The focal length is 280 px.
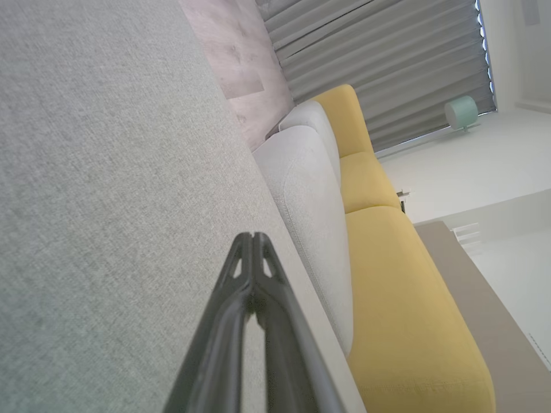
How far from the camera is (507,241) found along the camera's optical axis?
1.778 metres

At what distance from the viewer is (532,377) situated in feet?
2.921

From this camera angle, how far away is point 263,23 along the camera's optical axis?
310.2 centimetres

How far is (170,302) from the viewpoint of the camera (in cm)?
15.2

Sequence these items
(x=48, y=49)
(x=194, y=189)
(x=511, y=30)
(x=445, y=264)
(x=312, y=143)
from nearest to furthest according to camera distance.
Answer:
1. (x=48, y=49)
2. (x=194, y=189)
3. (x=312, y=143)
4. (x=445, y=264)
5. (x=511, y=30)

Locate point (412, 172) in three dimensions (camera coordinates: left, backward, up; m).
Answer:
(-1.226, -2.645, 0.301)

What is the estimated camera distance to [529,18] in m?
2.610

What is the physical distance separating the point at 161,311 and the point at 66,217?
6.7cm

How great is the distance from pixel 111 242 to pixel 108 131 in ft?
0.210

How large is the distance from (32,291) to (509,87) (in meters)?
4.044

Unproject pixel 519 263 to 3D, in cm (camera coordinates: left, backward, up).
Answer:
(-133.4, -159.2, -31.4)

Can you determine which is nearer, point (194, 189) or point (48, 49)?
point (48, 49)

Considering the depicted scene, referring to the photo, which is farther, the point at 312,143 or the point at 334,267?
the point at 312,143

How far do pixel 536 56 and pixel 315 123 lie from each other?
98.55 inches

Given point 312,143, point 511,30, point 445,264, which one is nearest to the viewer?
point 312,143

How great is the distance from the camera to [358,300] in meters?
1.045

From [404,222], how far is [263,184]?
129.9 centimetres

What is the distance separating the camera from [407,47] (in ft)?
10.200

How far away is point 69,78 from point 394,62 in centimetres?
365.9

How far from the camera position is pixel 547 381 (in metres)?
0.861

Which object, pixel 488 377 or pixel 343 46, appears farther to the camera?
pixel 343 46

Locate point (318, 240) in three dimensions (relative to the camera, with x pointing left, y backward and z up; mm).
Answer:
(-104, -696, -84)

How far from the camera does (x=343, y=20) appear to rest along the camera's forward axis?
3.080 m
